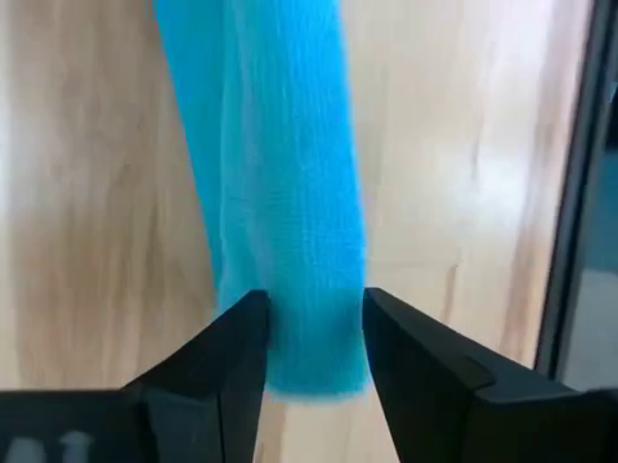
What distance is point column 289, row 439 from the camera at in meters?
0.20 m, roughly.

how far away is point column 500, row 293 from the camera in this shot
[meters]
Around 0.23 m.

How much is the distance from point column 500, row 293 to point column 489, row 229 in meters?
The distance is about 0.04 m.

